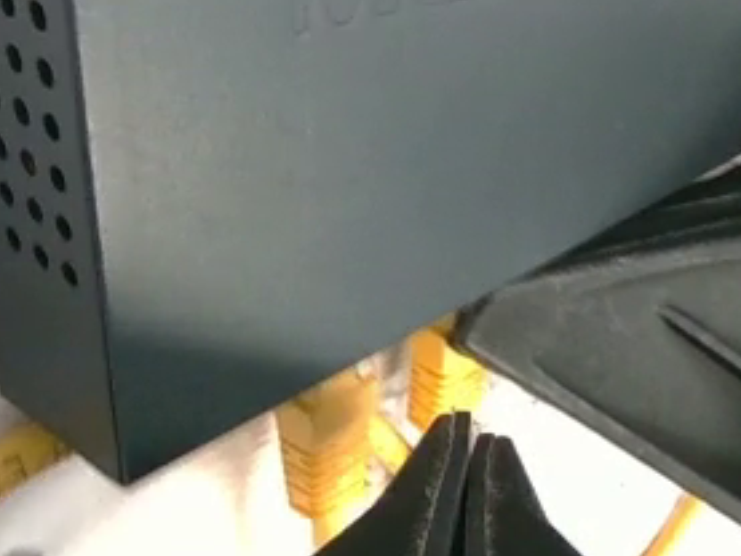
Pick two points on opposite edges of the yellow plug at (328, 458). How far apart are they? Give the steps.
Physical span ~ 1.4 cm
Endpoints: (282, 458), (373, 458)
Span in the image = 373 - 282 = 91 px
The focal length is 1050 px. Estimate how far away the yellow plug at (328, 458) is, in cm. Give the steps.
Distance from the camera = focal length * physical span / span in the image = 1050 * 1.4 / 91 = 16.2 cm
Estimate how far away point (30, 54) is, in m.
0.087
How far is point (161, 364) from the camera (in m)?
0.105
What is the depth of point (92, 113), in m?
0.088
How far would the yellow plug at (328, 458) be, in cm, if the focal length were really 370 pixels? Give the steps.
Distance from the camera = focal length * physical span / span in the image = 370 * 1.4 / 91 = 5.7 cm
